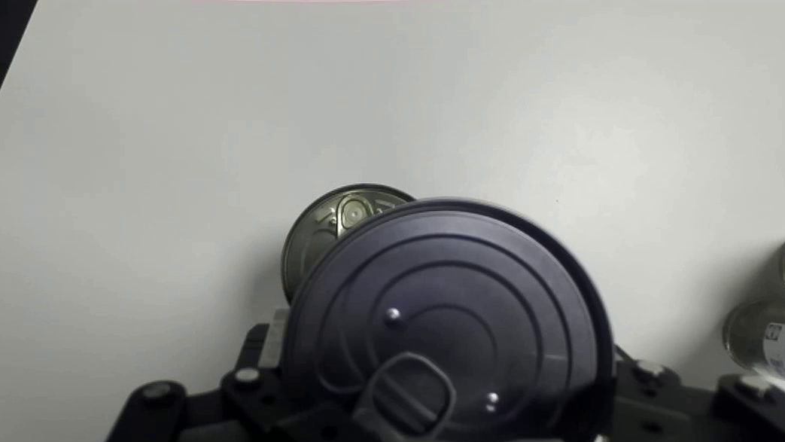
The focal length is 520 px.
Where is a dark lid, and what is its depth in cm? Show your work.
Location: (446, 298)
Endpoints: (292, 303), (610, 336)
Span in the image = √((610 - 292)² + (336 - 303)²) = 320 px
Physical span ≈ 8.1 cm
Distance from the camera = focal length · physical span / span in the image = 520 · 8.1 / 320 = 13.2 cm
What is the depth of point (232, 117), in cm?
33.8
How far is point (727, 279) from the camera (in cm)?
30.8
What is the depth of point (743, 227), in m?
0.307
